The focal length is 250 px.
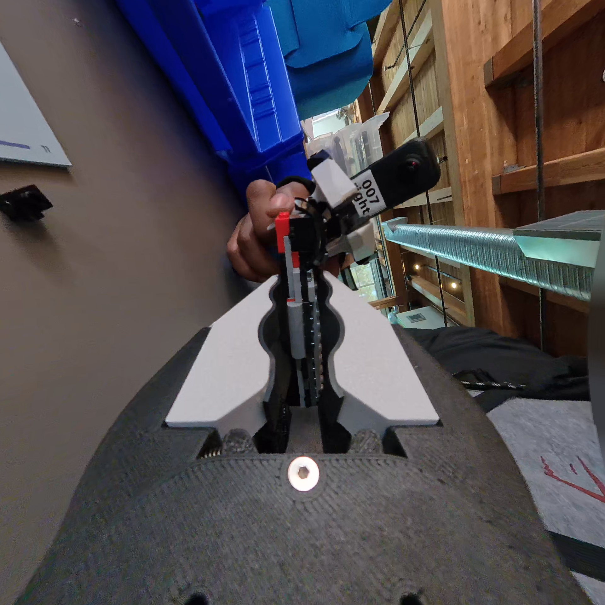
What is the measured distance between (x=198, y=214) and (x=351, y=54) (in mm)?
476

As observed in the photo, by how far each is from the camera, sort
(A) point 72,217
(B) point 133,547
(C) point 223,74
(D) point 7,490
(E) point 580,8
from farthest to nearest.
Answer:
1. (E) point 580,8
2. (C) point 223,74
3. (A) point 72,217
4. (D) point 7,490
5. (B) point 133,547

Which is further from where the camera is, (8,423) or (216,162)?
(216,162)

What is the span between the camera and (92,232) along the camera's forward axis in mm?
114

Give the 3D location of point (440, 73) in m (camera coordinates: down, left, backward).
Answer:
(-2.864, -1.735, -3.180)

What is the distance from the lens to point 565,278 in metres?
1.849

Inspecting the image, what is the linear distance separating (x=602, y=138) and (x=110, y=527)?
3.724m

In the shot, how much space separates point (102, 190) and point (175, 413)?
0.122 m

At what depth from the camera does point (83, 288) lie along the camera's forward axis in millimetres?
104

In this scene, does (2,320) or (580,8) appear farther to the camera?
(580,8)

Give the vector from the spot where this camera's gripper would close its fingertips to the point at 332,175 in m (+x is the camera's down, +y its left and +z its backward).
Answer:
(-0.050, -0.015, 0.021)

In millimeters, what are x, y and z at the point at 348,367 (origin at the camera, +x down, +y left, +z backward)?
(20, -14, -78)

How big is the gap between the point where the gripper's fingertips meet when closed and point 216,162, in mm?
230

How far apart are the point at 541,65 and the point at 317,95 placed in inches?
109.79

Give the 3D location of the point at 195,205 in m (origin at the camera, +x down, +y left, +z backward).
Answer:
(-0.083, 0.092, -0.219)

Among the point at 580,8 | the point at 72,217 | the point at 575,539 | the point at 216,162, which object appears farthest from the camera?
the point at 580,8

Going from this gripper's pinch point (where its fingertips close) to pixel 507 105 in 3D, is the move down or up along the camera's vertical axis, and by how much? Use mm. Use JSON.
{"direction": "up", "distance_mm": 2349}

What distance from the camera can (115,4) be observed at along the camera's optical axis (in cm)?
17.6

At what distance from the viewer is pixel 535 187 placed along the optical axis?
8.766ft

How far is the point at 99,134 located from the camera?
0.132m

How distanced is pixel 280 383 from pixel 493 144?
437.2 centimetres

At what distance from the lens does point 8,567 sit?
0.066 meters

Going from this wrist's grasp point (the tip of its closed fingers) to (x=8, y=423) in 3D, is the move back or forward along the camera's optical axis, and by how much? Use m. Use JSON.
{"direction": "back", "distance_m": 0.080}

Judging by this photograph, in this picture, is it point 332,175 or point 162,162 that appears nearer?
point 332,175

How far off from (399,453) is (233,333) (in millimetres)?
62

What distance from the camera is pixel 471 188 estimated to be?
10.978 ft

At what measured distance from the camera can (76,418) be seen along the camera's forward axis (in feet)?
0.293
